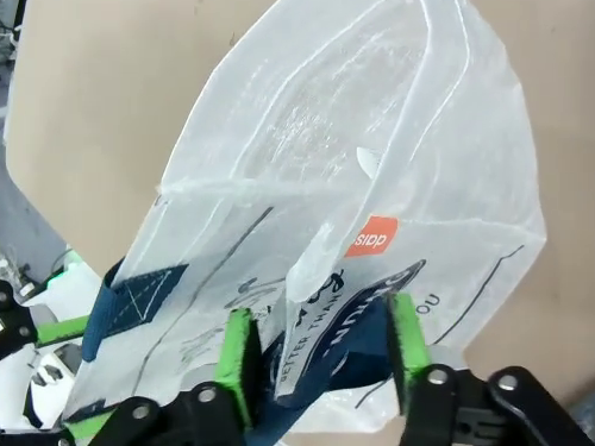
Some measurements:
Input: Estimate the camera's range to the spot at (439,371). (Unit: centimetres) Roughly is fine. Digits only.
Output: 10
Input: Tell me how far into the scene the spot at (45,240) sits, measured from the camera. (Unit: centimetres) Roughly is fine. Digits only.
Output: 238
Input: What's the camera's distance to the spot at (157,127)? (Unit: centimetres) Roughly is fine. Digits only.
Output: 45
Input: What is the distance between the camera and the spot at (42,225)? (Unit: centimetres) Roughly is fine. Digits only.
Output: 234
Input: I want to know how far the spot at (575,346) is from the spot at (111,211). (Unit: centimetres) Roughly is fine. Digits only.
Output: 55
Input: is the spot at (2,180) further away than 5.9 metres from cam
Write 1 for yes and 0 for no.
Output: 0
